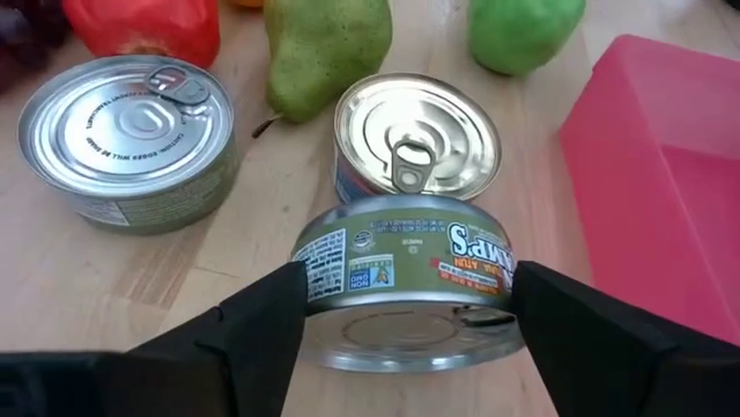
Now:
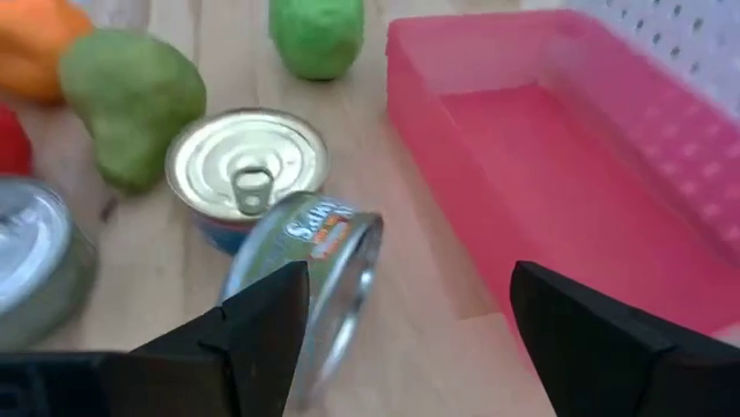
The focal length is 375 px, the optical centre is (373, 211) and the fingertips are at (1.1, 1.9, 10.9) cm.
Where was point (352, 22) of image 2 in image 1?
[567, 22]
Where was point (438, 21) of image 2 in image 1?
[675, 52]
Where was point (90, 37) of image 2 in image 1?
out of view
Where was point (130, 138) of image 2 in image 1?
[306, 67]
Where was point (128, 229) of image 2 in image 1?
[271, 155]
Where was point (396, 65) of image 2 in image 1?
[602, 87]
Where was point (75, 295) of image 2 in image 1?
[212, 202]
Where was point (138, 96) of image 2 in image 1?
[332, 28]
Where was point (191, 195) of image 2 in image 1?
[349, 146]
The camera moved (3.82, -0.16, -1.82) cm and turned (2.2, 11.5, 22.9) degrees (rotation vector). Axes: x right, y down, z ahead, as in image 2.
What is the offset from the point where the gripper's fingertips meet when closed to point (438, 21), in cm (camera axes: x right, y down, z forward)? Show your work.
Same point in image 1: (675, 52)
Lens distortion: small
Without the rotation = (675, 52) rotated by (-2.2, -11.5, -22.9) degrees = (496, 7)
Disparity in x = 496 - 438 = 58 px
Pixels from centre = 496 - 373 = 123 px
Depth = (focal length * move right - pixels from centre * move ahead) / disparity = (375 * 3.82 - 123 * (-1.82)) / 58 = (1432.5 - (-223.86)) / 58 = 1656.36 / 58 = 28.6 cm
Right of the camera = (x - centre x) * depth / focal length = (438 - 373) * 28.6 / 375 = 5.0 cm
Down from the camera = (y - centre y) * depth / focal length = (21 - 211) * 28.6 / 375 = -14.5 cm
Offset = (right, down, depth) - fingertips = (5.0, -14.5, 28.6) - (1.1, 1.9, 10.9) = (3.9, -16.4, 17.7) cm
If I closed now, would that point be between the fingertips? no
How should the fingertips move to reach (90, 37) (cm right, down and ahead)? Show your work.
Same point in image 1: out of view, so can't triangulate
Depth by eye ≈ 21.2 cm
Right of the camera ≈ -16.2 cm
Down from the camera ≈ -10.0 cm
Offset = (right, down, depth) - fingertips = (-16.2, -10.0, 21.2) - (1.1, 1.9, 10.9) = (-17.3, -11.9, 10.3) cm
If I closed now, would that point be between the fingertips? no
